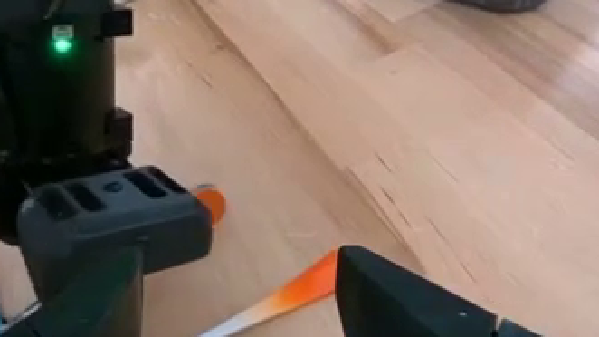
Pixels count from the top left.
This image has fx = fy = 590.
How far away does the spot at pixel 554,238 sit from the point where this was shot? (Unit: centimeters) approximately 27.3cm
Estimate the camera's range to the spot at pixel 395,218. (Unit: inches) approximately 11.3in
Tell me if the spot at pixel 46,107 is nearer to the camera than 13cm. nope
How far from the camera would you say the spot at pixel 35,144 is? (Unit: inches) approximately 7.9in
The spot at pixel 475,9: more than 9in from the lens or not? yep
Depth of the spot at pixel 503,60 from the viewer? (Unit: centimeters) approximately 35.5cm
